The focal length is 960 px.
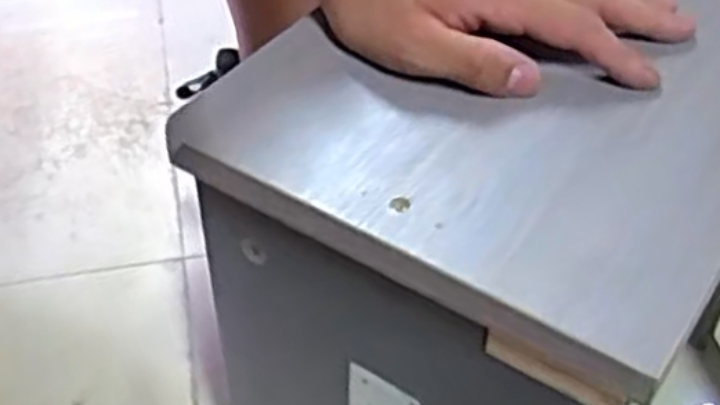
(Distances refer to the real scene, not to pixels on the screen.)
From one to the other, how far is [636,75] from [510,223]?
106 millimetres

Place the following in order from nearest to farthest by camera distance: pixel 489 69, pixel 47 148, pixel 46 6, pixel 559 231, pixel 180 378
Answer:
1. pixel 559 231
2. pixel 489 69
3. pixel 180 378
4. pixel 47 148
5. pixel 46 6

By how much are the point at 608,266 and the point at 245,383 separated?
24.1 centimetres

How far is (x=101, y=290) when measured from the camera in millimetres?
734

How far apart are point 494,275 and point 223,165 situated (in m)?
0.120

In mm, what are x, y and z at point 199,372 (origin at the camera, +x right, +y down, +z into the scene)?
(-109, 116, 671)

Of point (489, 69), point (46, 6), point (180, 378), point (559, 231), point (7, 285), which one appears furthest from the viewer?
point (46, 6)

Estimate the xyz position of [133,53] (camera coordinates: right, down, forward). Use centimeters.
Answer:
(-21.9, -14.5, 95.6)

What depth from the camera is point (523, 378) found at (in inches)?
15.02

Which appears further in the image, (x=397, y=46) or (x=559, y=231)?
(x=397, y=46)

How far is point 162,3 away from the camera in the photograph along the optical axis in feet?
3.336

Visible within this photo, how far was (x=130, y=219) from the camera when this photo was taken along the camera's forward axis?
2.568 ft

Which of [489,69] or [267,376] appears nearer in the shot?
[489,69]

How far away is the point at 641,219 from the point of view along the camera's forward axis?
38.6cm

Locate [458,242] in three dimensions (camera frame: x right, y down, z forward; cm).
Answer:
(3.8, 1.5, 36.6)

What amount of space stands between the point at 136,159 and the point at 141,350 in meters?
0.200

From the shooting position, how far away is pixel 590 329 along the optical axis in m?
0.333

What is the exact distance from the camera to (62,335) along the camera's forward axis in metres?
0.706

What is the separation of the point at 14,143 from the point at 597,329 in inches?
25.54

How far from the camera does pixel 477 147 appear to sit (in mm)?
408

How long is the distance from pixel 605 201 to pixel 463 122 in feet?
0.234

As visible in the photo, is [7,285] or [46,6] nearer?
[7,285]

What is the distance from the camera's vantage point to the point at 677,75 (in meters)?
0.449
